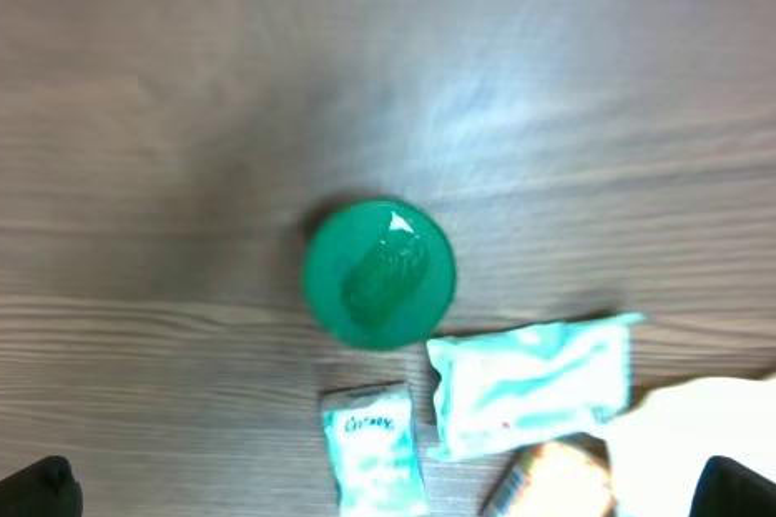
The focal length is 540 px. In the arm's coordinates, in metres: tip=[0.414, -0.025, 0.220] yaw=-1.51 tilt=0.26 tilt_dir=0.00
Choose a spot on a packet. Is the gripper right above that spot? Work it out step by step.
Packet: pixel (368, 414)
Where the gripper would land: (344, 318)
Offset right in the picture ~ 0.013 m
Offset up in the picture ~ -0.069 m
Picture right, in the arm's axes = (cos(yaw), sin(yaw)) = (cos(-1.51), sin(-1.51)) = (0.061, -0.998)
Picture up, in the arm's axes = (-sin(yaw), cos(yaw)) = (0.998, 0.061)
Move = offset right * picture right + offset up * picture up = 0.013 * (0.061, -0.998) + (-0.069) * (0.998, 0.061) = (-0.068, -0.017) m
Target = tip + move = (0.414, -0.025) + (-0.068, -0.017) = (0.346, -0.042) m
Distance to move = sqrt((-0.068)**2 + (-0.017)**2) = 0.070 m
Lined up (within 0.02 m)? 0.070 >= 0.02, so no
